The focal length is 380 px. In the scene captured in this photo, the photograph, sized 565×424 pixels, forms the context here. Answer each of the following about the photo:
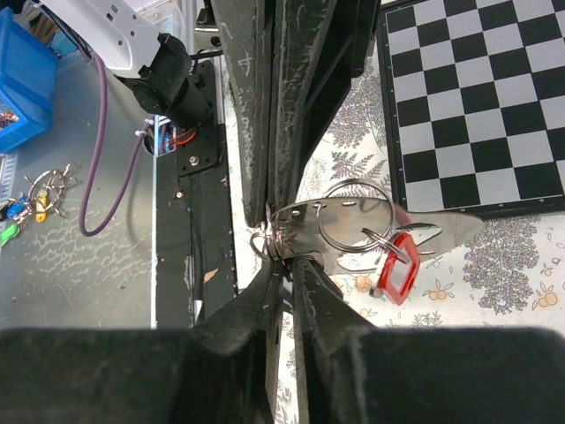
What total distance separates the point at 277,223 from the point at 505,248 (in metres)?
0.337

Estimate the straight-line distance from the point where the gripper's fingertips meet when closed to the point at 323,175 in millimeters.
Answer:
346

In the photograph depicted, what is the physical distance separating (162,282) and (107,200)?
0.192 metres

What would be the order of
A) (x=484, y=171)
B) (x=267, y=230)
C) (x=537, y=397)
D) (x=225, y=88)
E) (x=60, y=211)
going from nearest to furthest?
(x=537, y=397) < (x=267, y=230) < (x=484, y=171) < (x=225, y=88) < (x=60, y=211)

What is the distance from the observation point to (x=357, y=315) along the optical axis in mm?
86

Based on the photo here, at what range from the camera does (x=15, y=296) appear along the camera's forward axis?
630 millimetres

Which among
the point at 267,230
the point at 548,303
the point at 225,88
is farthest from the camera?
the point at 225,88

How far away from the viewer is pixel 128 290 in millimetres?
541

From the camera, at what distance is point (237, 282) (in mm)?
480

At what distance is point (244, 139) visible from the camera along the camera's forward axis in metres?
0.125

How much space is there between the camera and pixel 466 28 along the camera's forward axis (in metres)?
0.452

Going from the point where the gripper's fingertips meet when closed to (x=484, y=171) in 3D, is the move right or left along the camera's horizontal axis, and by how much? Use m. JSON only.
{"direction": "right", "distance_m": 0.207}

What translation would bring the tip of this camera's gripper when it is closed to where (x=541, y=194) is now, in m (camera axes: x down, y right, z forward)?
(-0.037, 0.250, 0.214)

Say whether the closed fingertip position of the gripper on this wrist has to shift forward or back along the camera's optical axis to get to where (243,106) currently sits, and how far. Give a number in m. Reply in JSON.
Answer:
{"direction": "back", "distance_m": 0.027}

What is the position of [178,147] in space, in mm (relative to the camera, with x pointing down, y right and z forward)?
(-98, -159, 589)

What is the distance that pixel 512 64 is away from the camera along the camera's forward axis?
16.35 inches

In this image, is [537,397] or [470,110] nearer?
[537,397]

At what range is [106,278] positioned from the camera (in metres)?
0.566

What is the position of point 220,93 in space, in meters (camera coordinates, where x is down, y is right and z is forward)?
(-0.186, -0.097, 0.602)

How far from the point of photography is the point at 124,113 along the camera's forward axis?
67.5cm

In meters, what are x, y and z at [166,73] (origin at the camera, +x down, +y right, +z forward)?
(-0.173, -0.146, 0.482)

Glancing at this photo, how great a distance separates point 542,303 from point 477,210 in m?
0.104

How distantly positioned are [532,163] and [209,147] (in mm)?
406

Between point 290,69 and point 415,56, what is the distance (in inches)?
16.22

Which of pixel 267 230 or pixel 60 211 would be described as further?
pixel 60 211

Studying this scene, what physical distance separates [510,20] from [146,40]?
0.423 metres
